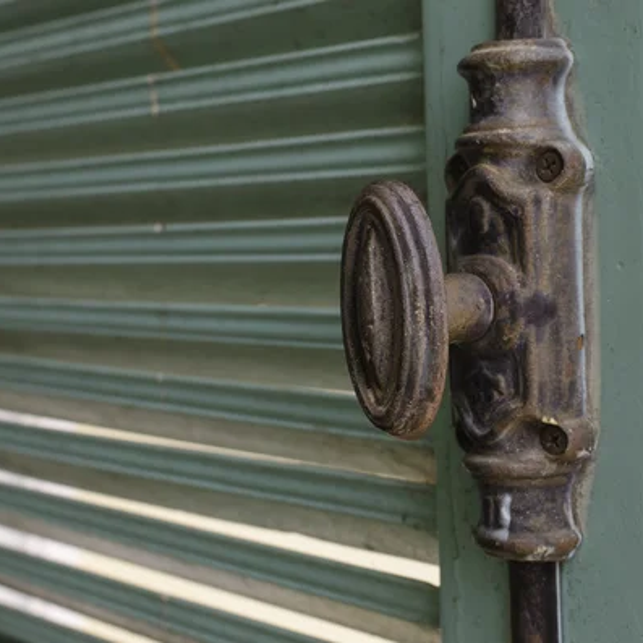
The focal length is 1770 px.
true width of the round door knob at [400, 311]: 0.035 m.
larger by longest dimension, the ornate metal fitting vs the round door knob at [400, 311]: The ornate metal fitting.
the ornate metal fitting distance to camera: 0.429 m.
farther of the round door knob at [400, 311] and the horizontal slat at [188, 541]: The horizontal slat.
